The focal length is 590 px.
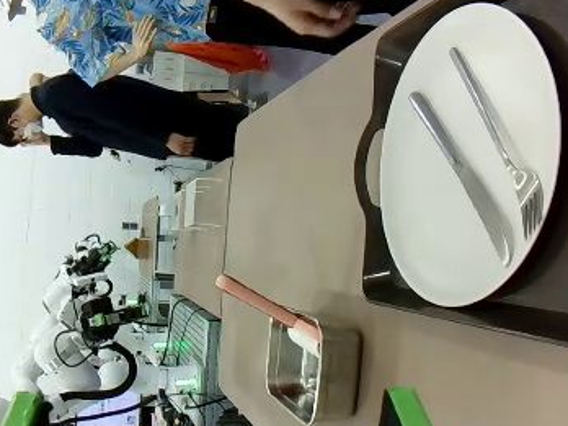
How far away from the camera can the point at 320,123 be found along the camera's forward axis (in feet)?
2.82

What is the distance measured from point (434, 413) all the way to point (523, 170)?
0.24 metres

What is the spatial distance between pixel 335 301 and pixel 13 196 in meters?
3.73

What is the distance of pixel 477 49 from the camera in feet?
1.59

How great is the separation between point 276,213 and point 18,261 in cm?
347.0

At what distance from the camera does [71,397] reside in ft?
3.97

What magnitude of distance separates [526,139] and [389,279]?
0.786ft

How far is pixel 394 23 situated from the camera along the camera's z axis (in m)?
0.60

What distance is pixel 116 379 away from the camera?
1.26 m

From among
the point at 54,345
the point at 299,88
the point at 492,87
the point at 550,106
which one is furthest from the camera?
the point at 54,345

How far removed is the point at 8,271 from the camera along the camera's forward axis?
12.711 ft

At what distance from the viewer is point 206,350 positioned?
2.21 meters

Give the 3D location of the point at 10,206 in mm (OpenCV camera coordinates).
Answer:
(-1930, -63, 3893)

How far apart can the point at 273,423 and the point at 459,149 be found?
59.0 cm

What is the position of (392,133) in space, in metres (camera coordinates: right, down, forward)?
(0.112, -0.082, 0.600)

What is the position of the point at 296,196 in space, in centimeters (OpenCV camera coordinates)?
(1.9, -2.6, 92.3)

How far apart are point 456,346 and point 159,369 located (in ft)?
6.14

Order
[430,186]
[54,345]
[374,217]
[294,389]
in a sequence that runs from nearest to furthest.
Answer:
[430,186]
[374,217]
[294,389]
[54,345]

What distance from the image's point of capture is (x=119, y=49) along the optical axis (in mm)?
1991

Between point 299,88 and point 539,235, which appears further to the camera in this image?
point 299,88

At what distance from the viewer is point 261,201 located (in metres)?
1.09

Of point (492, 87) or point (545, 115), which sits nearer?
point (545, 115)

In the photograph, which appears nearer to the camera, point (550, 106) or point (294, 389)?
point (550, 106)
